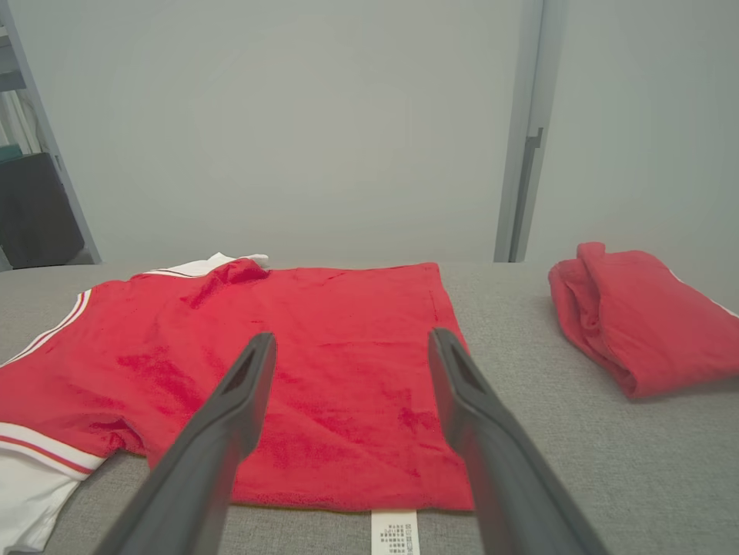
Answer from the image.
**Question:** How far off is pixel (67,378) from whoever took this picture (inches)? Round it. Answer in JSON.
**Answer:** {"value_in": 11}

**Question:** Distance of pixel (647,326) from camera < 21in? Answer in JSON.
**Answer:** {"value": true}

**Question:** For pixel (117,462) and pixel (499,99), whose distance to the camera is larger? Answer in JSON.
**Answer:** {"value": "pixel (499,99)"}

**Question:** Tell me how far into the scene pixel (709,385) sits, measured from the camera. Measure in inches. Round it. Answer in JSON.
**Answer:** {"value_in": 11}

**Question:** For the log: distance between pixel (709,385) and pixel (647,326) (inches)? Round it. Answer in JSON.
**Answer:** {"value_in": 3}

**Question:** How far away does pixel (423,287) sit from the point where this was shot (inches)? Round it. Answer in JSON.
**Answer:** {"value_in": 17}

**Question:** Pixel (423,287) from pixel (67,378), distance (inches)? Round it. Answer in JSON.
**Answer:** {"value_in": 13}

**Question:** How far back from the lens is pixel (102,94) (inches)? Round it. Answer in JSON.
**Answer:** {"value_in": 30}

